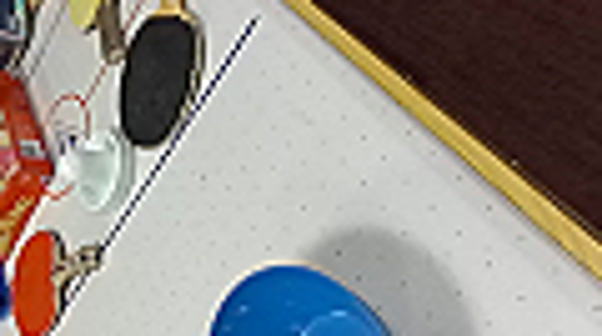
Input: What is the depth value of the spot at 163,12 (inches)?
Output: 21.3 inches
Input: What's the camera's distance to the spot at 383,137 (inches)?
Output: 13.0 inches
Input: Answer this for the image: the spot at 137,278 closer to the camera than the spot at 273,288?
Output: no
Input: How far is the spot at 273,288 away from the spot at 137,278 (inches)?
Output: 10.3 inches
